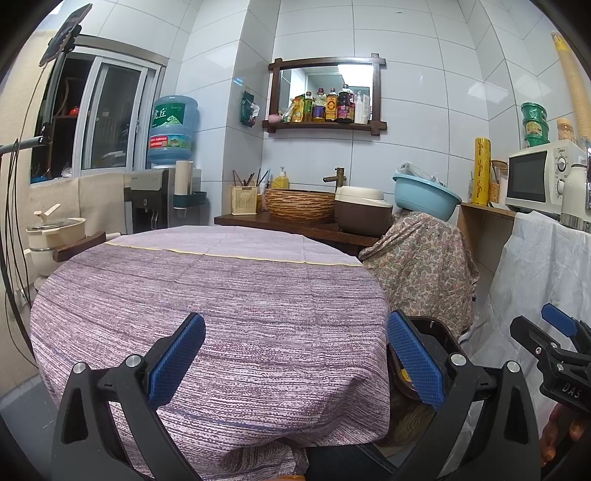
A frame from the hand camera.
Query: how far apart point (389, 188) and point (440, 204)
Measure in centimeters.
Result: 44.4 cm
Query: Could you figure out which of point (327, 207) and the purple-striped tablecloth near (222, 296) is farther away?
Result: Point (327, 207) is the farther one.
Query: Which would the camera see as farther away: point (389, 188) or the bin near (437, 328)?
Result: Probably point (389, 188).
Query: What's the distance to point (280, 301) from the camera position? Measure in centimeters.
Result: The camera is 35.7 cm from point (280, 301).
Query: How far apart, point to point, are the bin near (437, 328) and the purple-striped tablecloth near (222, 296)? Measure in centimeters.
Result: My estimate is 60.5 cm.
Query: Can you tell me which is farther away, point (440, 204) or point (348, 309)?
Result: Point (440, 204), I'd say.
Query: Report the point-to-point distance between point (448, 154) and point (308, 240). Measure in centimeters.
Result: That's roughly 104.4 cm.
